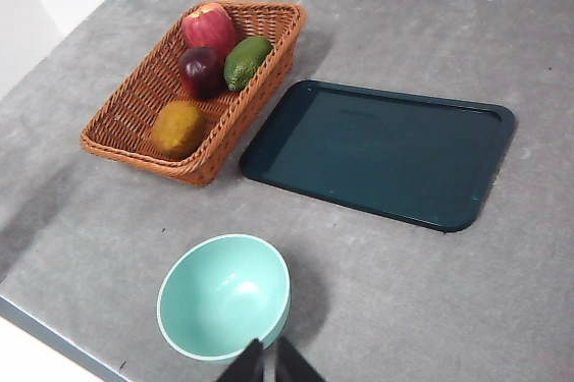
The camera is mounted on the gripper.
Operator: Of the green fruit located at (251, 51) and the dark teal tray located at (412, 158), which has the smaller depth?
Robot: the dark teal tray
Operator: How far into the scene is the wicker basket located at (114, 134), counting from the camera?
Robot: ~59.0 cm
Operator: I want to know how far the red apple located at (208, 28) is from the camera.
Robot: ~59.5 cm
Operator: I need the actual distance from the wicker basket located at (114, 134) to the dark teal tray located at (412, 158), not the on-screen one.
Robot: ~36.7 cm
